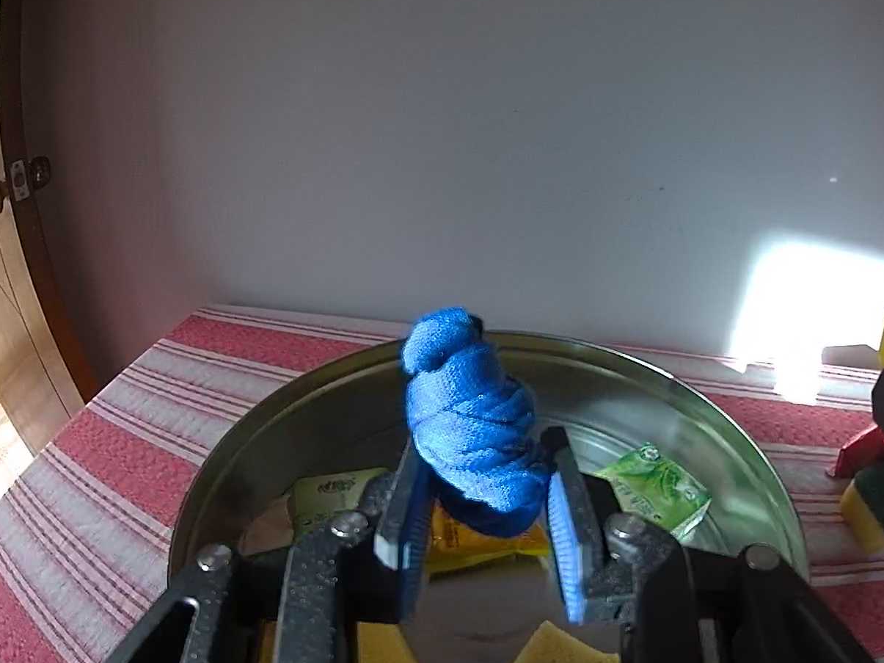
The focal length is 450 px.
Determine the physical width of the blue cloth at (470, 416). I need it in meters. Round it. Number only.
0.03
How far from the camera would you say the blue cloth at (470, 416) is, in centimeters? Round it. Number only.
10
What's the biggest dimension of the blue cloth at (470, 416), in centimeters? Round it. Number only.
6
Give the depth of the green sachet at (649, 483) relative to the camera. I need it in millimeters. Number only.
206
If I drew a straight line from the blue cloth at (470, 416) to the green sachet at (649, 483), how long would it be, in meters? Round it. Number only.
0.15
